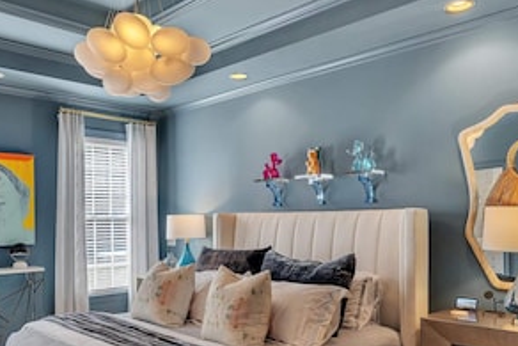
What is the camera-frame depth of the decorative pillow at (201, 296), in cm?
339.3
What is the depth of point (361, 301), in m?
3.322
